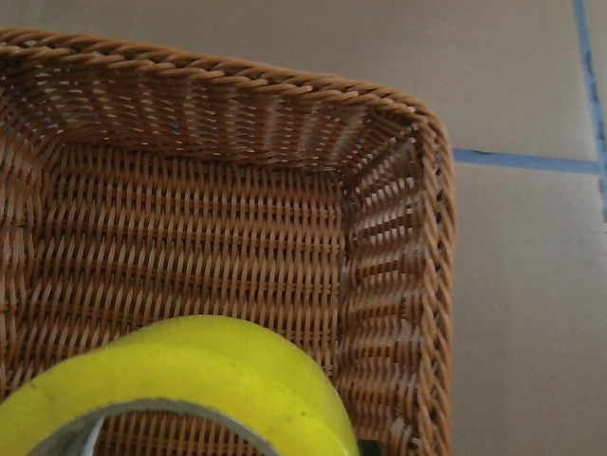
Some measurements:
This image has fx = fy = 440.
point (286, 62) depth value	299 mm
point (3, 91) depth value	216 mm
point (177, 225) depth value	255 mm
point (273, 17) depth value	304 mm
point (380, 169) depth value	252 mm
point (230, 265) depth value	256 mm
